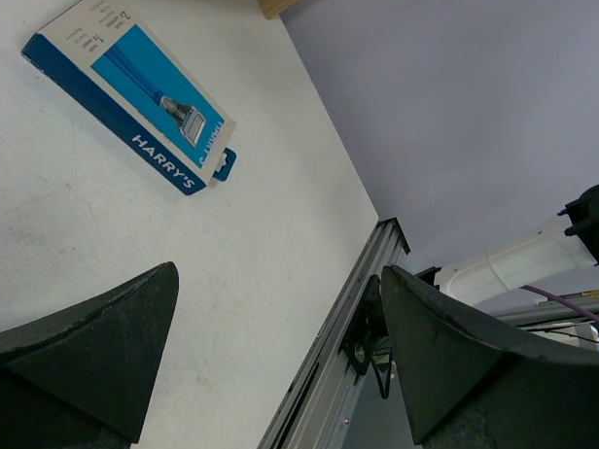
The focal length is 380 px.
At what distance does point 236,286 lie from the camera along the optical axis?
0.435 meters

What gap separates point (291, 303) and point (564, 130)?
0.587m

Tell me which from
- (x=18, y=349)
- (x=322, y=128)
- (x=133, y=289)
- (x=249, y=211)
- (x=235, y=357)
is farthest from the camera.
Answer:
(x=322, y=128)

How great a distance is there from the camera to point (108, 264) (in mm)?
321

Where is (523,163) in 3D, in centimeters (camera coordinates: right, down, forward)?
(43.2, -11.7, 73.8)

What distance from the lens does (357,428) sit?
0.548 meters

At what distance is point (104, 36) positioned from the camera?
1.127 ft

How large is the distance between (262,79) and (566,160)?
57.2 cm

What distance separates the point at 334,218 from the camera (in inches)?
26.68

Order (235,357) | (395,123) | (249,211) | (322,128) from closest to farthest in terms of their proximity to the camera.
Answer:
(235,357) → (249,211) → (322,128) → (395,123)

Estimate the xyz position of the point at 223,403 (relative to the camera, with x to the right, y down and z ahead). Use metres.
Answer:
(-0.076, 0.178, 0.374)

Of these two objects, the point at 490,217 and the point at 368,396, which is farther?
the point at 490,217

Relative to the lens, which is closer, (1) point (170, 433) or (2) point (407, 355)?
(2) point (407, 355)

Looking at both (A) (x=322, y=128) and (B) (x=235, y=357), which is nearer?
(B) (x=235, y=357)

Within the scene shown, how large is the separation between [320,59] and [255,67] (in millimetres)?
257

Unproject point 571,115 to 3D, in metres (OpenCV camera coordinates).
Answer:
(0.479, -0.193, 0.674)

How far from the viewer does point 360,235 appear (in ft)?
2.433

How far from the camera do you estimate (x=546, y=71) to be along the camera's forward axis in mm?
662

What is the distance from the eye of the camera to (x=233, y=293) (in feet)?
1.409

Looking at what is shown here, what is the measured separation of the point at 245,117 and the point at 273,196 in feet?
0.396

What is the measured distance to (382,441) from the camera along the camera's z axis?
23.33 inches

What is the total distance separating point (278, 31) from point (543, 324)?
752 millimetres

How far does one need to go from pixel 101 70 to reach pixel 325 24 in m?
0.567
